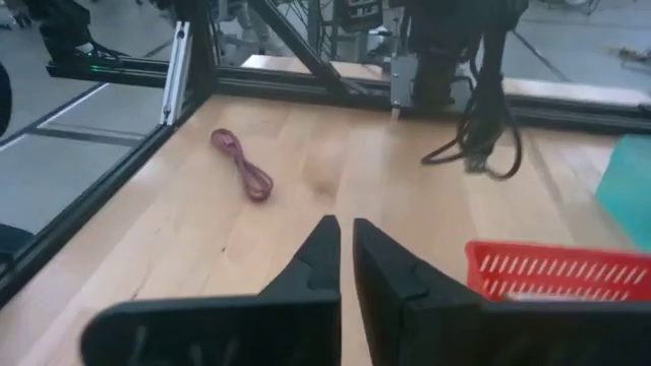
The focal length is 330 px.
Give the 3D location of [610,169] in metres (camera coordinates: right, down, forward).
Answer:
(0.298, -0.014, 0.341)

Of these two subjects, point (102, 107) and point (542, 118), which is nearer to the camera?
point (542, 118)

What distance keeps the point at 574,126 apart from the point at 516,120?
82 millimetres

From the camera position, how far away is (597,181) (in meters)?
0.39

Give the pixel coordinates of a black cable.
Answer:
[517, 148]

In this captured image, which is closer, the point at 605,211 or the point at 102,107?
the point at 605,211

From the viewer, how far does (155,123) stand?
1.465 ft

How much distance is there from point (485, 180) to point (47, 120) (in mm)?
2308

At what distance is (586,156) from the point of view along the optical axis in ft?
1.40

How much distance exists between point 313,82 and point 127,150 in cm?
27.9

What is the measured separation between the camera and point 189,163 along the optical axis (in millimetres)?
386

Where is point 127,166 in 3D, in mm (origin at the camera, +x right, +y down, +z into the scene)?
(-223, -19, 371)

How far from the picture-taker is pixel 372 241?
86mm

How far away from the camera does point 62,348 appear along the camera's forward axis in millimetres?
222

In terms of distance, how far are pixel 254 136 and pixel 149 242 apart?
193 mm

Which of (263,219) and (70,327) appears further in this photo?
(263,219)

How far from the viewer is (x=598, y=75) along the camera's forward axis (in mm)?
2911

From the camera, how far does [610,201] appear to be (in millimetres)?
341
